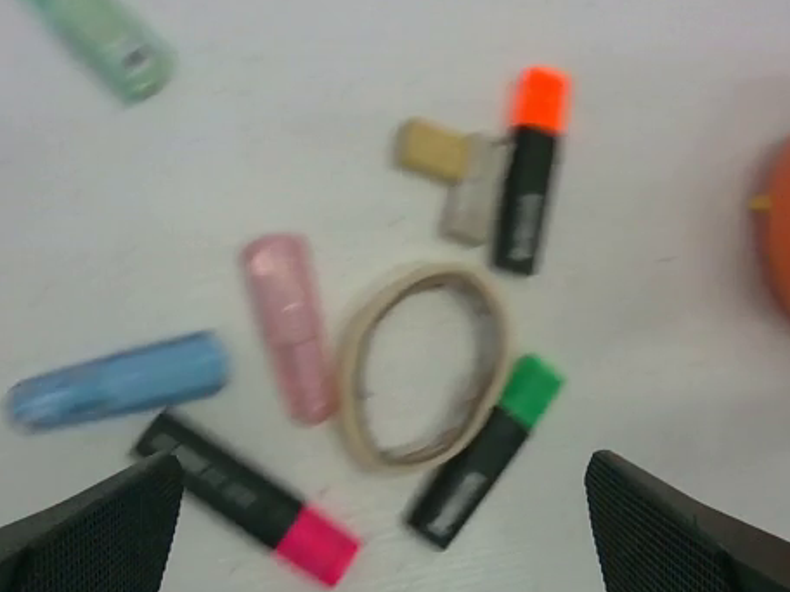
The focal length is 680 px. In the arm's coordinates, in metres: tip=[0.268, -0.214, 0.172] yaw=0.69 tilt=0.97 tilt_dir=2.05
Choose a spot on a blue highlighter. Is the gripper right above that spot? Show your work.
Blue highlighter: pixel (181, 369)
Going straight down, the gripper lands at: (284, 480)
Offset right in the image ≈ -0.045 m
Offset up in the image ≈ 0.046 m
Image right, in the arm's axes = (cos(yaw), sin(yaw)) = (cos(0.69), sin(0.69)) = (0.771, 0.637)
Image up, in the arm's axes = (-sin(yaw), cos(yaw)) = (-0.637, 0.771)
Move = offset right × image right + offset up × image up = -0.045 × (0.771, 0.637) + 0.046 × (-0.637, 0.771) = (-0.064, 0.007) m
Goal = tip + move = (0.268, -0.214) + (-0.064, 0.007) = (0.204, -0.207) m
Distance to move = √((-0.064)² + 0.007²) = 0.064 m
Lined up (within 0.02 m)? 0.064 ≥ 0.02, so no
